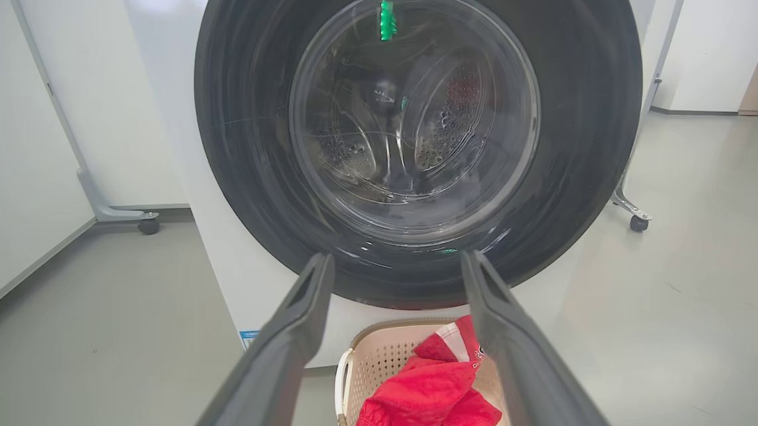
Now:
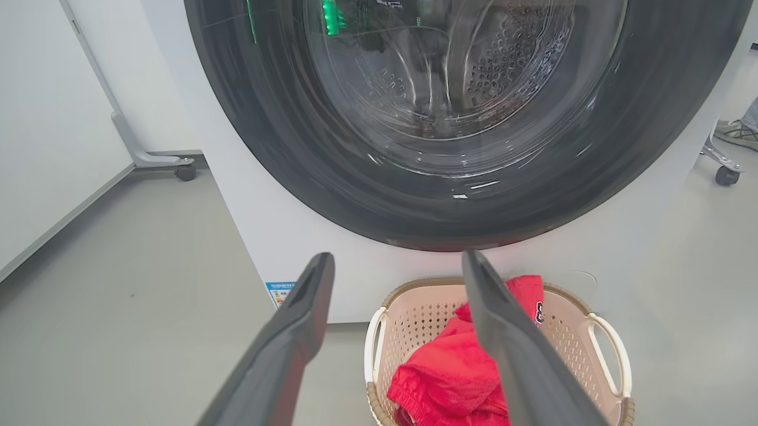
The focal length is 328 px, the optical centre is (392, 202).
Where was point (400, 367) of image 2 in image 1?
[366, 401]
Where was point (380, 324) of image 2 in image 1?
[348, 365]
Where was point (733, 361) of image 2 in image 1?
[649, 381]
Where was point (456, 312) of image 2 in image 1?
[414, 350]
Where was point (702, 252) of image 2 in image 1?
[621, 288]
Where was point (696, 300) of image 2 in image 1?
[618, 330]
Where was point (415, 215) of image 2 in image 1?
[377, 265]
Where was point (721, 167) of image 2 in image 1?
[633, 216]
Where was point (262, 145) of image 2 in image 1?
[251, 209]
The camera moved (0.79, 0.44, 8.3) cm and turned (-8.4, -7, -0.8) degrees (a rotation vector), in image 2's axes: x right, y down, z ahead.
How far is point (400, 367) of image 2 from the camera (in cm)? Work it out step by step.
Match in image 1: (366, 401)
Lens distortion: small
Without the rotation = (366, 401) rotated by (8.4, 7, 0.8) degrees = (404, 340)
Shift in y = 340 − 367 = -27 px
Pixels from centre = 340 − 202 = 138 px
Depth = (focal length × move down − pixels from centre × move ahead) ÷ shift = (328 × 0.44 − 138 × 8.3) ÷ (-27) = (144.32 − 1145.4) ÷ (-27) = -1001.08 ÷ (-27) = 37.1 cm
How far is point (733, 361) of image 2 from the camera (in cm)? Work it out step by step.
Match in image 1: (649, 381)
Lens distortion: too large to triangulate
Estimated depth ≈ 47.6 cm
